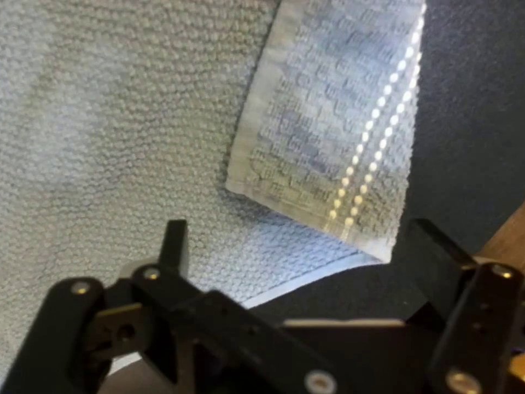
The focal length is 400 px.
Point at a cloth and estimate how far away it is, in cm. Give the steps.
Position in the image: (322, 148)
Opposite edges: (246, 100), (412, 132)
Span in pixels = sqrt((412 - 246)**2 + (132 - 100)**2) = 169 px
Real span ~ 8.0 cm
Depth = focal length * real span / span in pixels = 400 * 8.0 / 169 = 18.9 cm
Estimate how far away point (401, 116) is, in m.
0.187
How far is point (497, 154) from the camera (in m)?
0.199
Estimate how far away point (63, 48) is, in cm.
17.2
